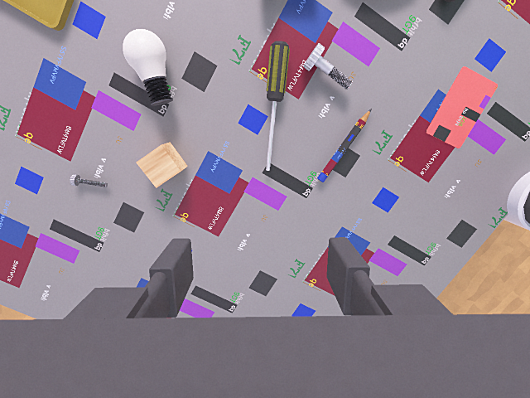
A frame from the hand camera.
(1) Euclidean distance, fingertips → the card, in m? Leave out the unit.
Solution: 0.370
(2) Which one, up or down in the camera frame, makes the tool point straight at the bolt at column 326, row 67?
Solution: up
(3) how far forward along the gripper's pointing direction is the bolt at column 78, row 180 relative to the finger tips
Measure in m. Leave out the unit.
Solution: 0.240
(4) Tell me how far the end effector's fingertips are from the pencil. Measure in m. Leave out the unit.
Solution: 0.269
